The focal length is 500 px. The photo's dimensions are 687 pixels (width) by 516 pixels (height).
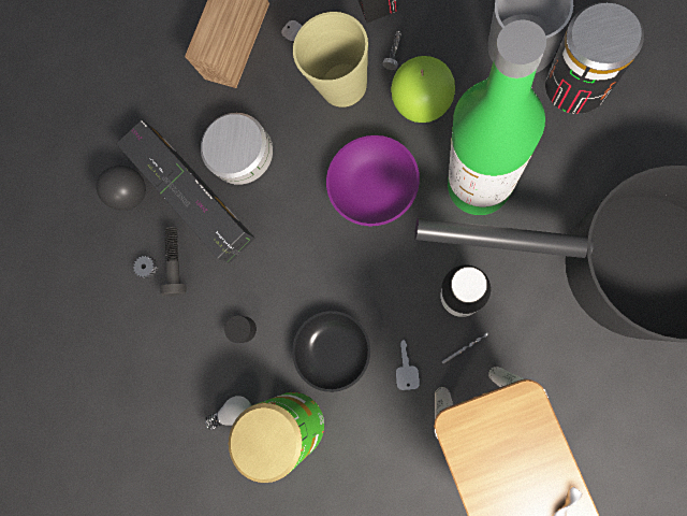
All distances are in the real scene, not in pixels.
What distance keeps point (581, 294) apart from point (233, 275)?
0.408 m

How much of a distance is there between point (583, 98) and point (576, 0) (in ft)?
0.516

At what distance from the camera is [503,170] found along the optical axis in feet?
1.431

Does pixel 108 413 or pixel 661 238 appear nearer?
pixel 661 238

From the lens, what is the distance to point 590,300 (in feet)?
1.679

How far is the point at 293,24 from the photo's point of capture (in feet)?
2.217

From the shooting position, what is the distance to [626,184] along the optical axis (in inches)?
19.34

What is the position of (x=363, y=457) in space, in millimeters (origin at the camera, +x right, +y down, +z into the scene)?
(23, 228, 579)

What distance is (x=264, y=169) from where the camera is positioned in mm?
645

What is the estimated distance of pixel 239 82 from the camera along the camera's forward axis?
68.1 cm

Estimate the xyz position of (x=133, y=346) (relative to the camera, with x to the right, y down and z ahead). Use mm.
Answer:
(-264, 112, 649)

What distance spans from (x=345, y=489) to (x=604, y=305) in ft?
1.139

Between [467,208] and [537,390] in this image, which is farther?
[467,208]

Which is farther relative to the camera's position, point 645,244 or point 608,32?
point 645,244

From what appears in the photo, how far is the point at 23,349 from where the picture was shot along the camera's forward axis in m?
0.676

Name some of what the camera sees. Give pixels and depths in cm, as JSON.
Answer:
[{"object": "can", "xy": [275, 436], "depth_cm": 49.1}, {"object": "bolt", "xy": [391, 59], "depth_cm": 62.7}, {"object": "bulb", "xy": [228, 413], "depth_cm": 58.1}, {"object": "bottle", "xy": [498, 124], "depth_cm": 38.2}]

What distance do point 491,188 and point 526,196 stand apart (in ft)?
0.411

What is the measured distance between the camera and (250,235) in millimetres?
625
